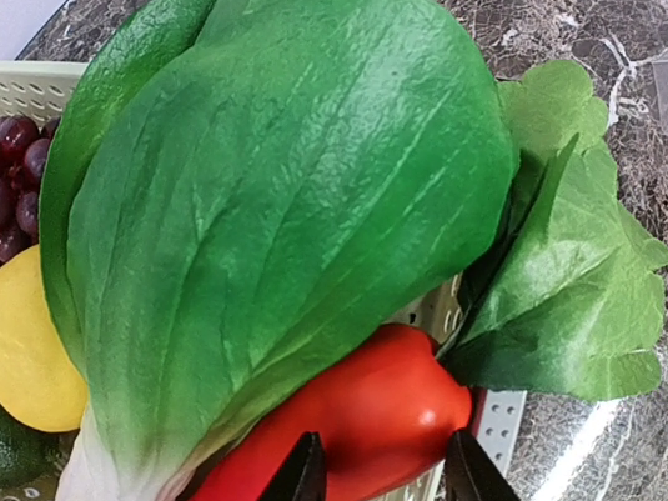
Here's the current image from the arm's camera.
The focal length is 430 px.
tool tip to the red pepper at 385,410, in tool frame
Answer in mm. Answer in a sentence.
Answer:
To land the fingertips on the red pepper at 385,410, translate the gripper 1 mm left, 12 mm up and 2 mm forward.
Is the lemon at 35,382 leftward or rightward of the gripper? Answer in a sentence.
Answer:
Compared with the jaws, the lemon at 35,382 is off to the left.
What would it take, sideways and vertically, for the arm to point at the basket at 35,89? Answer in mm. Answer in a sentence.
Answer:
To point right at the basket at 35,89, I need to shift 150 mm left and 83 mm up.
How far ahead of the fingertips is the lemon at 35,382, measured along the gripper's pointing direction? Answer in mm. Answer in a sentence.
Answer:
The forward offset of the lemon at 35,382 from the gripper's fingertips along the approach axis is 15 mm.
